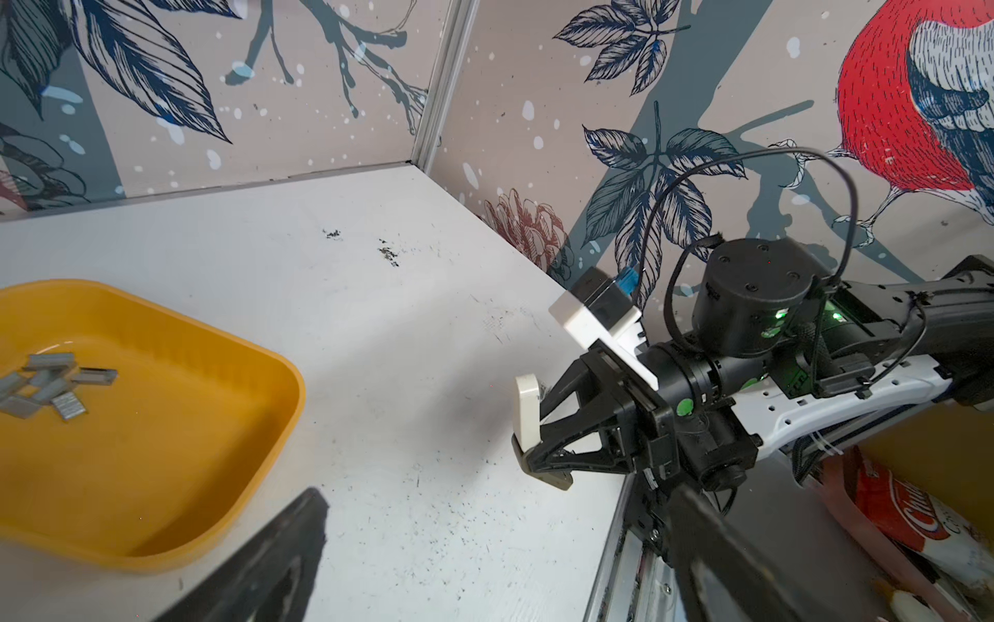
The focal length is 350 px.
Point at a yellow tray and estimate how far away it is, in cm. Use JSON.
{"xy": [126, 486], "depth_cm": 27.5}
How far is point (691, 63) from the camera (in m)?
0.543
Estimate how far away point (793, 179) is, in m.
0.535
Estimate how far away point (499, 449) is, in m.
0.436
